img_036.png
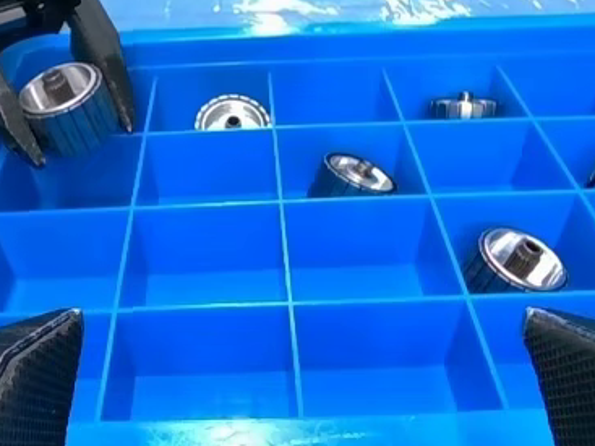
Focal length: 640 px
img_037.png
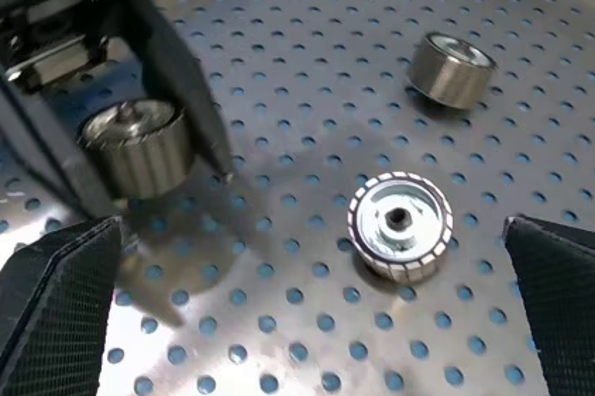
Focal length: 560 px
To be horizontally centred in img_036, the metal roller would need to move right.
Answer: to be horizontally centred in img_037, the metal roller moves left.
